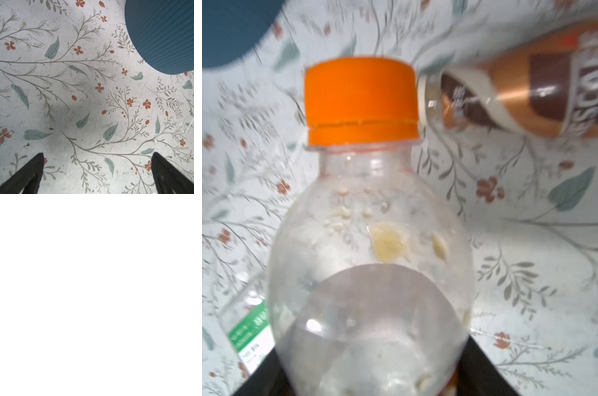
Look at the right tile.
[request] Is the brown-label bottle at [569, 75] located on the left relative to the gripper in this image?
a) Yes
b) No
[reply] b
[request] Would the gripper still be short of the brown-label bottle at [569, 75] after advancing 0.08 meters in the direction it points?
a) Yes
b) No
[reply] b
